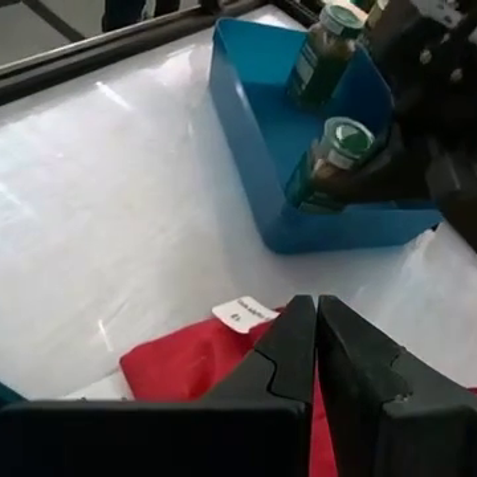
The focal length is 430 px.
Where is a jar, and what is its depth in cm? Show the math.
Position in the image: (326, 52)
Edge pixels: (302, 46), (345, 67)
Apparent size = sqrt((345 - 302)^2 + (67 - 46)^2) = 48 px
True size ≈ 5.1 cm
Depth = focal length * true size / apparent size = 430 * 5.1 / 48 = 45.7 cm
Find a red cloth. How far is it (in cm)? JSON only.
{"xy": [174, 366], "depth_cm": 26.2}
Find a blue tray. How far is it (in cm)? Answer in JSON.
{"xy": [251, 127], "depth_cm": 36.0}
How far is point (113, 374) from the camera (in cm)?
26.8
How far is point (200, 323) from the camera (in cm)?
29.8
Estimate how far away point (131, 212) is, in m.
0.342
